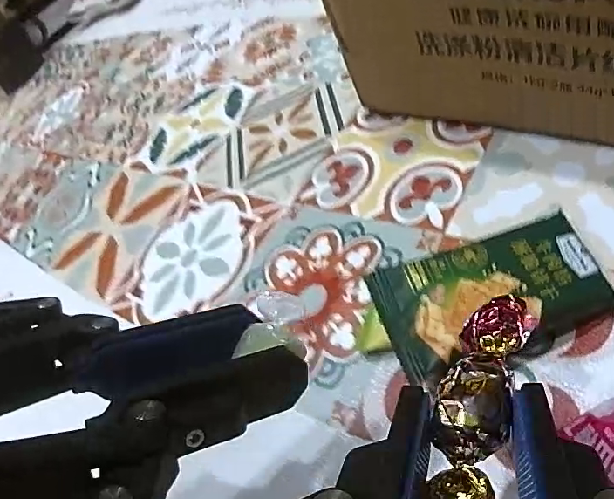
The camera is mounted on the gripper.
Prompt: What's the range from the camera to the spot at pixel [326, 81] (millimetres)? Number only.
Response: 359

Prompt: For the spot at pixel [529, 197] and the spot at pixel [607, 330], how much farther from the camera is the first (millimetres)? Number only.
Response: 52

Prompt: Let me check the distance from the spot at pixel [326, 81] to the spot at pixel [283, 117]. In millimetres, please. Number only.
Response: 40

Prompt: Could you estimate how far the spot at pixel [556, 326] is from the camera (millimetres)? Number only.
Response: 176

